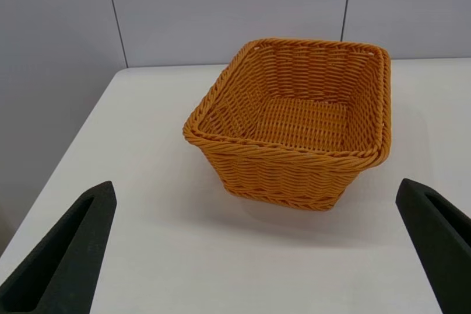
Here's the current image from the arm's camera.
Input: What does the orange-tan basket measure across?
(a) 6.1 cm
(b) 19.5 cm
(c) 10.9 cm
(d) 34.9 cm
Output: b
